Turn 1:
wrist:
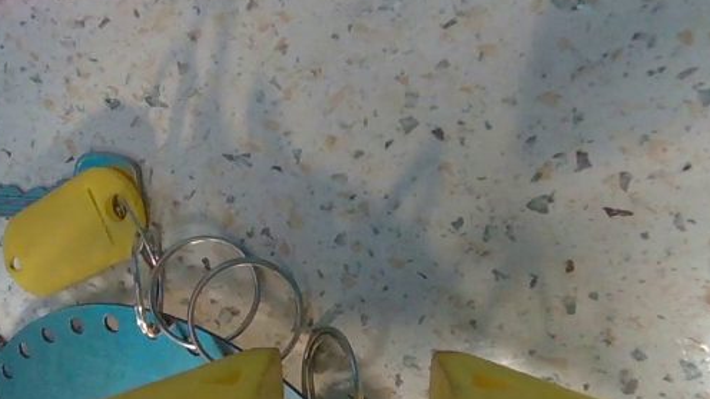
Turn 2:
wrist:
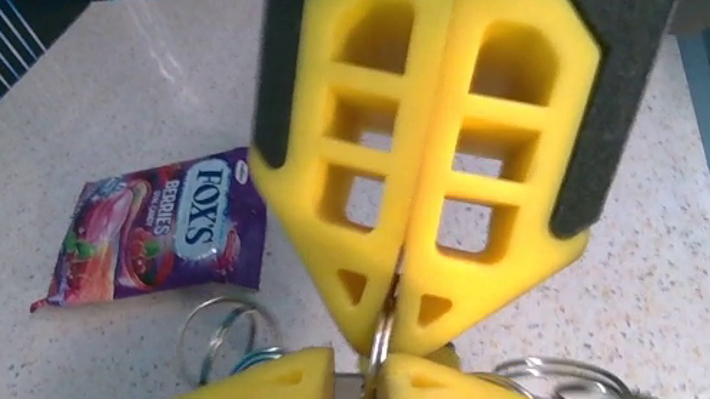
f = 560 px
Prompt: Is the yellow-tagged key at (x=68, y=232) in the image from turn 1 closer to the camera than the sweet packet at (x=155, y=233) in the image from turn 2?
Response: Yes

